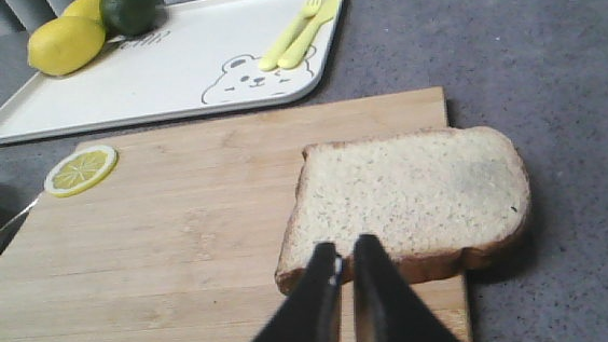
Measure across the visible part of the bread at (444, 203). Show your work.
Real size: about 13.5 cm
Edges: (288, 223), (529, 193)
Size in pixels = sqrt((529 - 288)^2 + (223 - 193)^2) = 243 px
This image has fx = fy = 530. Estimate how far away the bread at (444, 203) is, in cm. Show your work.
Depth = focal length * real size / size in pixels = 530 * 13.5 / 243 = 29.4 cm
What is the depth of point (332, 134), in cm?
39.6
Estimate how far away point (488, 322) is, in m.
0.267
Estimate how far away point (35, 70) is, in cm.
68.7
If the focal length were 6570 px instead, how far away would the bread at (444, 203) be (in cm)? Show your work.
Depth = focal length * real size / size in pixels = 6570 * 13.5 / 243 = 365.0 cm
